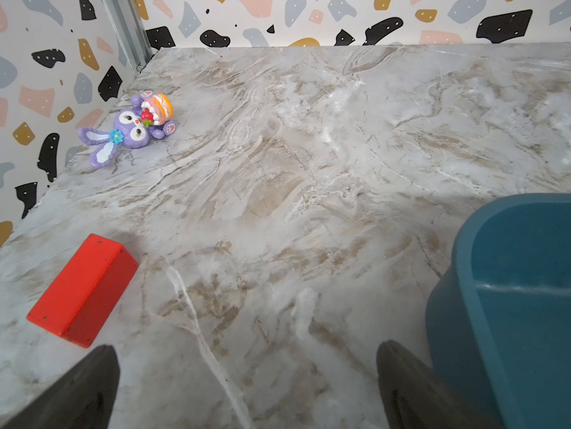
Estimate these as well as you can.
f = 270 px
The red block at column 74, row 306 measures 3.9 centimetres across.
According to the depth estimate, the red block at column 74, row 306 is 15.7 centimetres from the camera.
